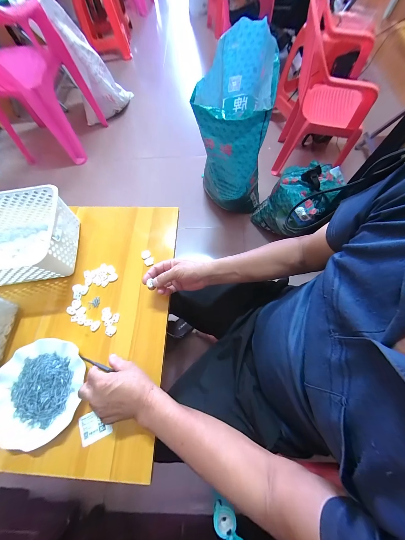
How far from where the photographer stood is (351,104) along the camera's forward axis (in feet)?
2.93

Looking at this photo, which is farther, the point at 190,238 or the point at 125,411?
the point at 190,238

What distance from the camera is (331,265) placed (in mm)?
274

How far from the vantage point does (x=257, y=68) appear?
69.3 centimetres

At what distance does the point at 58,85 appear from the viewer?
65.17 inches

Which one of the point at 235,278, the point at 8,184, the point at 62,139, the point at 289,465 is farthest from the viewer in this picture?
the point at 8,184

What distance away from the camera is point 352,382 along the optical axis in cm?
19.6

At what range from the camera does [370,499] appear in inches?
6.40

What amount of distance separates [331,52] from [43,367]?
5.900 feet

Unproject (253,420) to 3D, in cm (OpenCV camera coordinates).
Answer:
(10.1, 29.7, 37.3)

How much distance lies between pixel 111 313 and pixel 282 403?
402mm

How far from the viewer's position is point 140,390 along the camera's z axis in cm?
32.5

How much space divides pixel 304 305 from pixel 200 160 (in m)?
1.33

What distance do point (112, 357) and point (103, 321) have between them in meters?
0.09

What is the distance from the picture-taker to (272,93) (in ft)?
1.87

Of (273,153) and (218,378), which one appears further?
(273,153)

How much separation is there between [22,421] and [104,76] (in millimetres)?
1831

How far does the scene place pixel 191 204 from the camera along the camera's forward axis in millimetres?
1708

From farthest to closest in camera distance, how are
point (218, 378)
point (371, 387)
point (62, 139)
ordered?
point (62, 139)
point (218, 378)
point (371, 387)

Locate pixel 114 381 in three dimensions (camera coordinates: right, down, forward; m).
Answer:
(-0.150, 0.190, 0.323)

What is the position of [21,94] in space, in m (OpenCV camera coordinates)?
(-0.995, -0.966, 1.038)

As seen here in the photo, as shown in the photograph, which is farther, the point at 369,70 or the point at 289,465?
the point at 369,70

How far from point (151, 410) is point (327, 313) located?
0.31m
